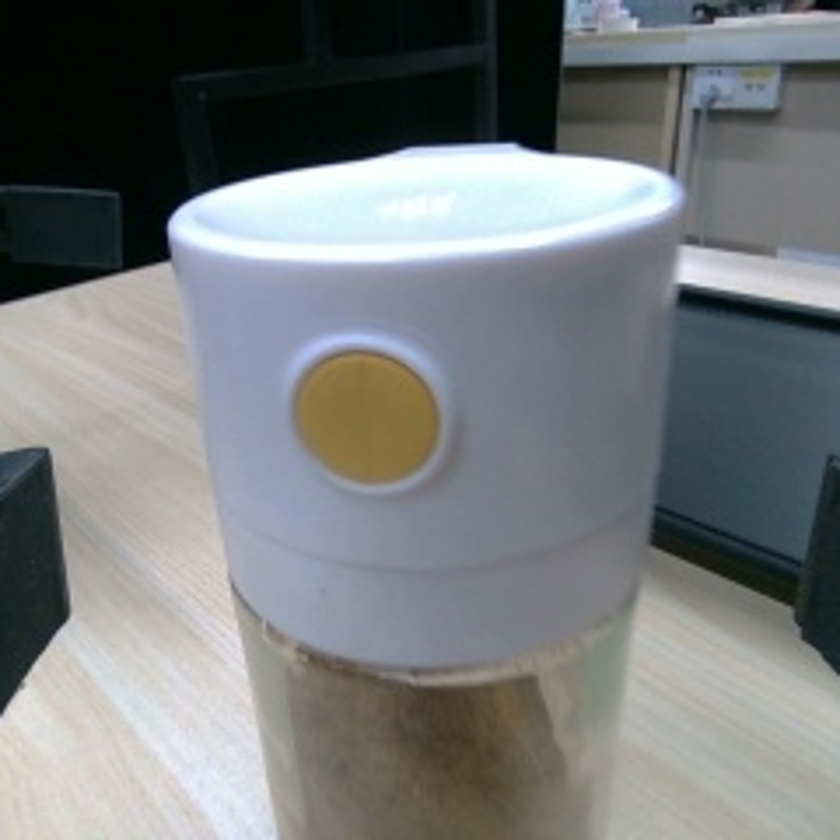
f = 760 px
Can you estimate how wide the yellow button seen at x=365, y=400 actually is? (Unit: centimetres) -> 1.6 cm
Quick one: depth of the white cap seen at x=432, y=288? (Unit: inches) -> 3.0 in
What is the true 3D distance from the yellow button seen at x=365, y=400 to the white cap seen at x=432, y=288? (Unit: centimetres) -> 1.5 cm
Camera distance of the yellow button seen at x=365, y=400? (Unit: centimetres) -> 8.4 cm
